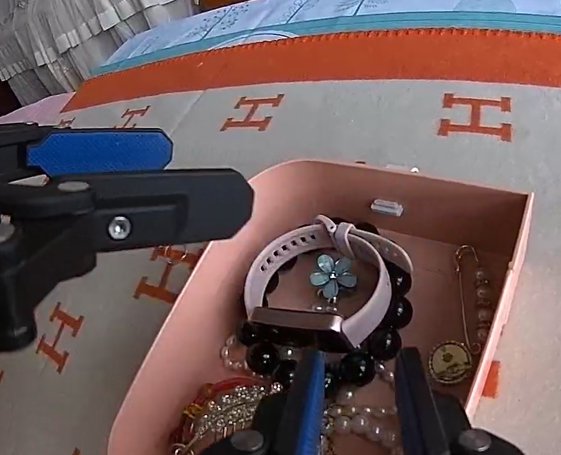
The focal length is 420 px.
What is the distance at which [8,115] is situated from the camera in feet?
4.077

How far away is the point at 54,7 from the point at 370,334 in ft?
6.254

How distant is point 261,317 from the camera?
169 millimetres

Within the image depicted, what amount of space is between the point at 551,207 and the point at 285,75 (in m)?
0.248

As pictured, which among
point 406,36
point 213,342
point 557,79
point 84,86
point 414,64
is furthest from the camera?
point 84,86

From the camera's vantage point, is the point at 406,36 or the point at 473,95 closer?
the point at 473,95

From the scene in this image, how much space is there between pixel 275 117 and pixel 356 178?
147 millimetres

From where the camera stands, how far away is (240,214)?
0.113 meters

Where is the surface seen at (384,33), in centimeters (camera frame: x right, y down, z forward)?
(8.5, -17.3, 33.7)

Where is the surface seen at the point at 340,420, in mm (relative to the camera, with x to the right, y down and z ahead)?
(22, 78, 157)

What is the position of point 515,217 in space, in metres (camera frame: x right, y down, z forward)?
(0.093, -0.005, 0.149)

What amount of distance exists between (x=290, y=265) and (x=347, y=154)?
0.090 m

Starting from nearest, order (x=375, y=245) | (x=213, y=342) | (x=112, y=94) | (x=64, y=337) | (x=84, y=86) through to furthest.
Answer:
(x=375, y=245) → (x=213, y=342) → (x=64, y=337) → (x=112, y=94) → (x=84, y=86)

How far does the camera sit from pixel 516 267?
0.130 meters

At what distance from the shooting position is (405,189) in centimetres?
17.6

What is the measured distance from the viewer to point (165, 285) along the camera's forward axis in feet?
0.841

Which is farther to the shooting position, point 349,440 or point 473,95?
point 473,95

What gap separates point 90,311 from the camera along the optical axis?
27.4 cm

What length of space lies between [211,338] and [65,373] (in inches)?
5.31

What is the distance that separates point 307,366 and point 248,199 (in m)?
0.047

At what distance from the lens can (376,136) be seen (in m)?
0.261

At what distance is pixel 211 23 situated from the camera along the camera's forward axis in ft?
1.722

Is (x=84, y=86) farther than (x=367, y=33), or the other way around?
(x=84, y=86)
